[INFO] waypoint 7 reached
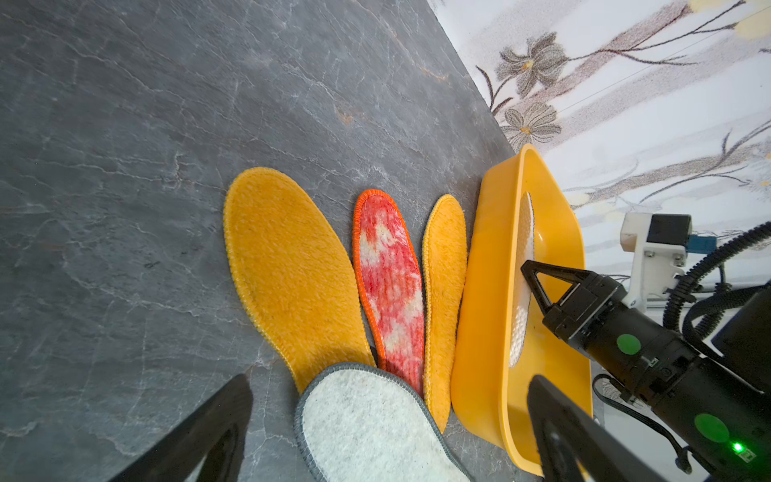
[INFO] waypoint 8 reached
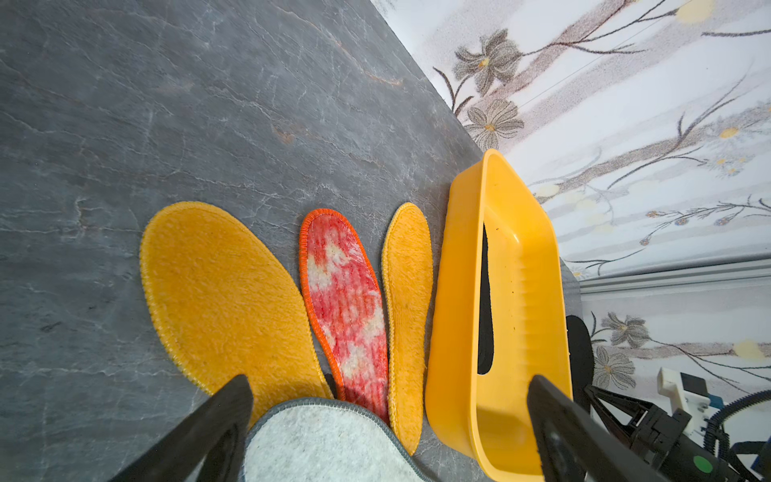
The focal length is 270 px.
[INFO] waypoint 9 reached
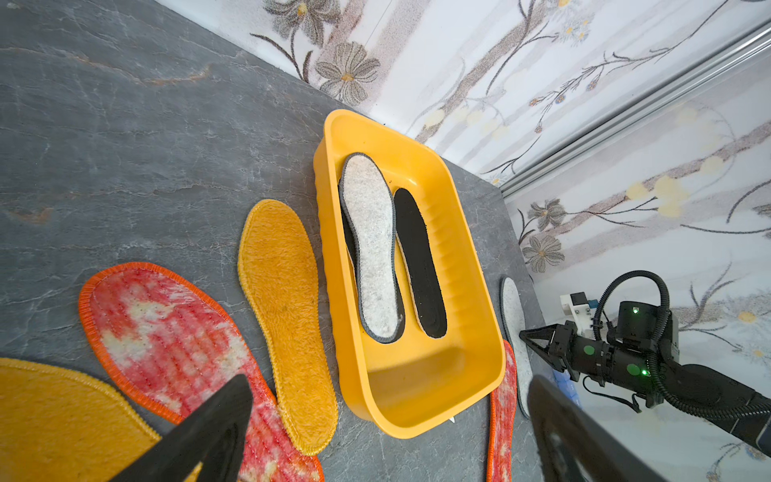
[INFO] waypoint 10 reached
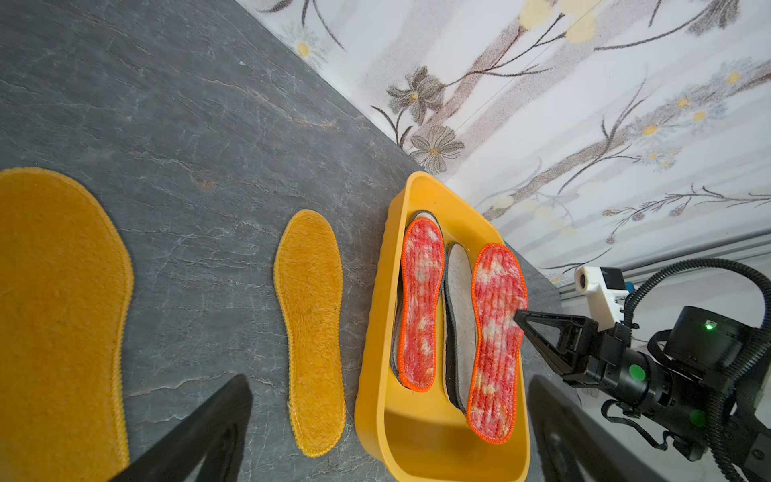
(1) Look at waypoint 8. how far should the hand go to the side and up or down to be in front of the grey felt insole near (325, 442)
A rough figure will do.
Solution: Move 0.05 meters left and 0.11 meters down to align with the grey felt insole near (325, 442).
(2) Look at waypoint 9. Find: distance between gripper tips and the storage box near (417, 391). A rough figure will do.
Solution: The storage box near (417, 391) is 0.27 meters away.
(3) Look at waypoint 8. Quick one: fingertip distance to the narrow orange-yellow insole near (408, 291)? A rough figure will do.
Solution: 0.19 meters away.
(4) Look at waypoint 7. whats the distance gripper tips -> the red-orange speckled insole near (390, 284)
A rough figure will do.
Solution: Close to 0.15 meters.
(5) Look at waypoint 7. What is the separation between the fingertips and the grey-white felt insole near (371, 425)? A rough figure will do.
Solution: Roughly 0.12 meters.
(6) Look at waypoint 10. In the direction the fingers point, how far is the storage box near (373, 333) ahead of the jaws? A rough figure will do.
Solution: 0.16 meters more.
